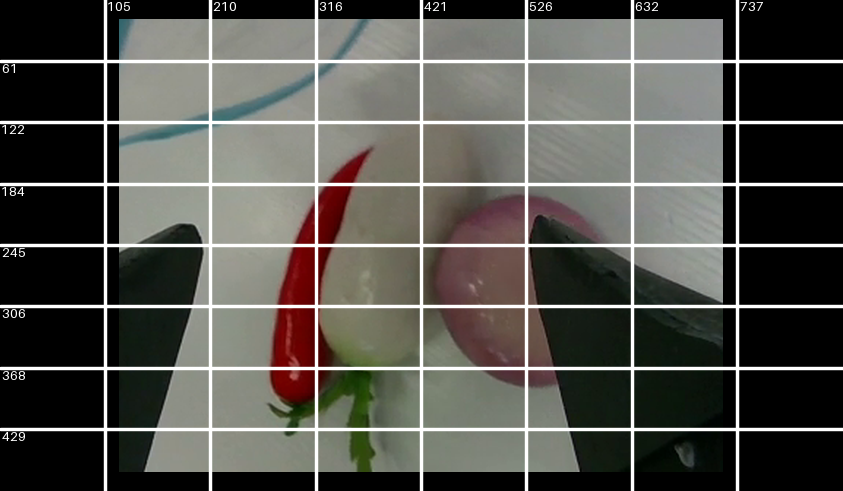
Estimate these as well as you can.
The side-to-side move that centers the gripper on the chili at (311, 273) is 1.3 inches left.
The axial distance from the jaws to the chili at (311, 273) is 2.7 inches.
